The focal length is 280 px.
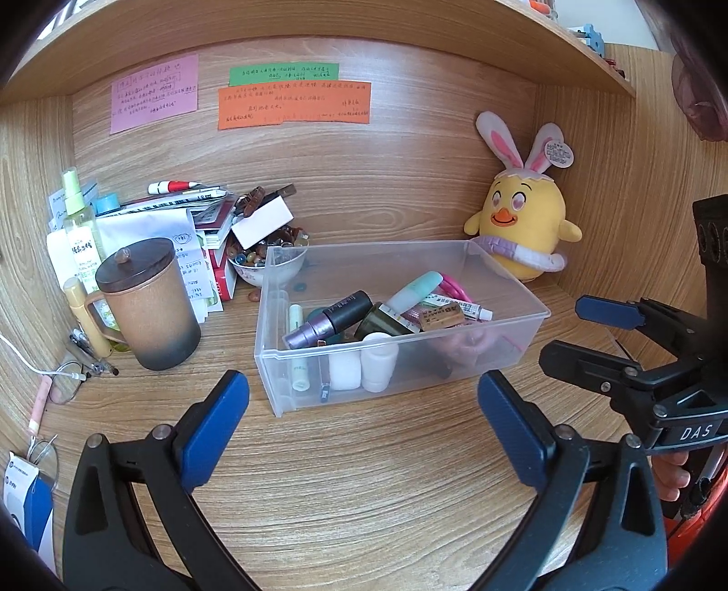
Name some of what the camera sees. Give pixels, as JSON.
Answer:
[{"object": "shelf", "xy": [318, 27]}]

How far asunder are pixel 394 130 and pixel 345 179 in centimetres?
10.3

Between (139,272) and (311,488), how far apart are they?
21.5cm

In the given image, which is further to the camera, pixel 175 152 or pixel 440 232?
pixel 440 232

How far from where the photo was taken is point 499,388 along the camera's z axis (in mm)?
91

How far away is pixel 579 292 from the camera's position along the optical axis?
0.363 meters

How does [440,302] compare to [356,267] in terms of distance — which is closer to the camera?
[440,302]

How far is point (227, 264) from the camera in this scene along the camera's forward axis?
0.312 m

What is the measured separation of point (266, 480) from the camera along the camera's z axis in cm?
16.1

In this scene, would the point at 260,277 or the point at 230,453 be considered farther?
the point at 260,277

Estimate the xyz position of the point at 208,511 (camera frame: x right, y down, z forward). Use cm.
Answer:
(-11.1, 15.3, 13.0)

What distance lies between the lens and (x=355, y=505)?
0.499 feet

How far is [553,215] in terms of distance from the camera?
0.321m

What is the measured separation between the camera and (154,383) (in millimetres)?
214

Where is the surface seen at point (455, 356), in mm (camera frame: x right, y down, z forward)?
(75, 50, 219)

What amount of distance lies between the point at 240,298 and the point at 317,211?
166 mm

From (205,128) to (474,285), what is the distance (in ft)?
1.355

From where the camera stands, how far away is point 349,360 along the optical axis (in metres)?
0.188
